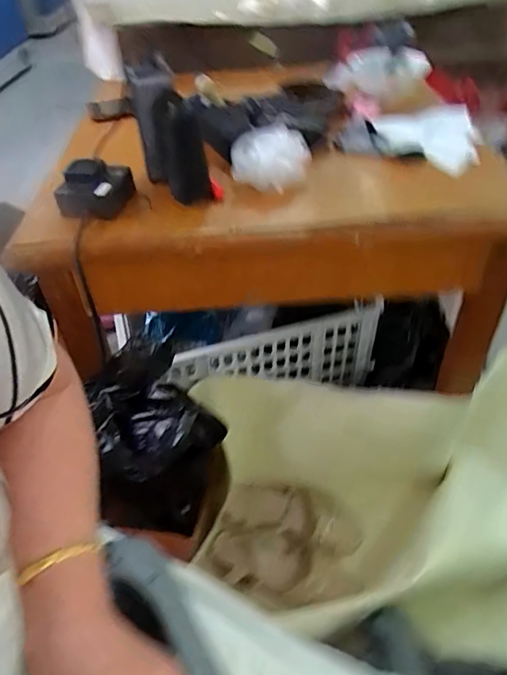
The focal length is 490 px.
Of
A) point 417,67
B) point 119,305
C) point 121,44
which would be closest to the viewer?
point 119,305

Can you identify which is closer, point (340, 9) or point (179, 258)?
point (179, 258)

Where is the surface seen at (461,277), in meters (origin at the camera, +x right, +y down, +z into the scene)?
(0.236, -0.068, 0.552)

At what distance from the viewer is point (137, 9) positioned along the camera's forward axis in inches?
42.28

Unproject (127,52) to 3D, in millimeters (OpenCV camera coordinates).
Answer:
(-253, -572, 976)

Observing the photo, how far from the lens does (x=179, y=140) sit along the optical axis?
0.556 metres

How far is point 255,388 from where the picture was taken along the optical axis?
930 mm

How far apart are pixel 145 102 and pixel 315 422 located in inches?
23.67

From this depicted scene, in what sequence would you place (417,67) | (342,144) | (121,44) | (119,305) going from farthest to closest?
(121,44), (417,67), (342,144), (119,305)

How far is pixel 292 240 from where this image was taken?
1.802ft

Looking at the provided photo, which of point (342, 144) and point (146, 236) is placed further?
point (342, 144)

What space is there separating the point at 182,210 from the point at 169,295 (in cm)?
10.5

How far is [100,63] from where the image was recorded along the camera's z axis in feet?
3.366

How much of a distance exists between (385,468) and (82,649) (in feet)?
2.194

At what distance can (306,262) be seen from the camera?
563mm

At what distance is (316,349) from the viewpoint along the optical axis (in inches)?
36.50

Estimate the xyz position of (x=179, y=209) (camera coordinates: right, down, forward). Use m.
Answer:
(-0.091, -0.158, 0.601)

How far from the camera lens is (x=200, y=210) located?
59.0cm

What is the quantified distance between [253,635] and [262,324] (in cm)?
60.6

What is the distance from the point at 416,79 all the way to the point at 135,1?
663mm

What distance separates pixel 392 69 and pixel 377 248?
1.456 feet

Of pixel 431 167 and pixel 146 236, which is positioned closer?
pixel 146 236

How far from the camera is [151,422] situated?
2.085ft
